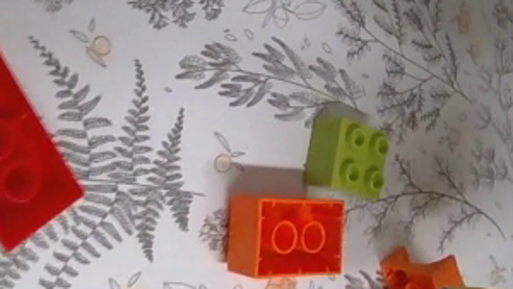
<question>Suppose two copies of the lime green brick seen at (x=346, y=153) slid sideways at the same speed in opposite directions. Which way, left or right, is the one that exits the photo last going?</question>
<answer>Left.</answer>
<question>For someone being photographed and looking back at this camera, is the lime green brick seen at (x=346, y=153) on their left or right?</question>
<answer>Left.</answer>
